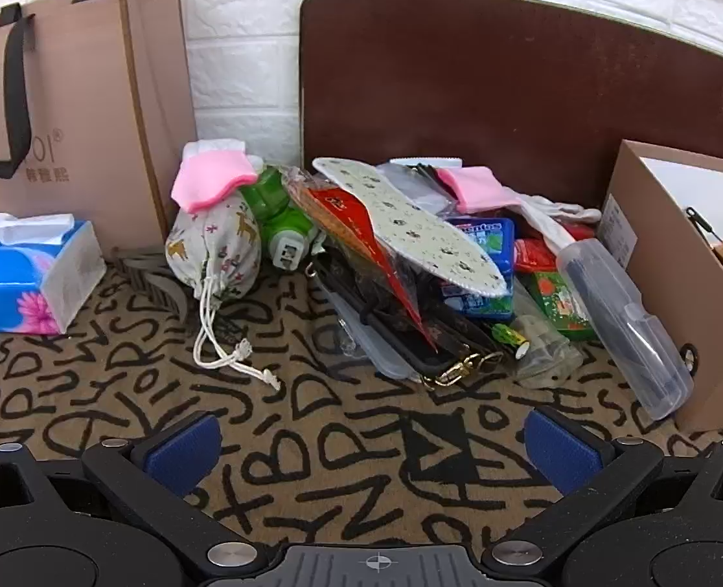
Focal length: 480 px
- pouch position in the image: [216, 247]
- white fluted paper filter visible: No.
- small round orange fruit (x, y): Not visible.
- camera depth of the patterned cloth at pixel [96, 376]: 324 mm.
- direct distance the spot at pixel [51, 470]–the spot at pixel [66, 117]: 357 mm.
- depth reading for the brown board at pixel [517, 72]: 408 mm.
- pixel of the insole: [420, 228]
